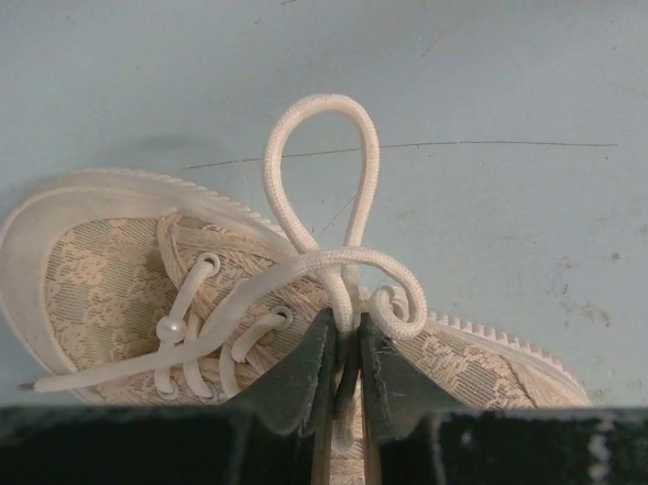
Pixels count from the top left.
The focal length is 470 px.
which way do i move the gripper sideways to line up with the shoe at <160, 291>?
Left.

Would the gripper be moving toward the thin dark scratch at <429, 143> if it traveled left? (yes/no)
No.

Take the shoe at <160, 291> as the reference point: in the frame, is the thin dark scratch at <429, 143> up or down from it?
Up.

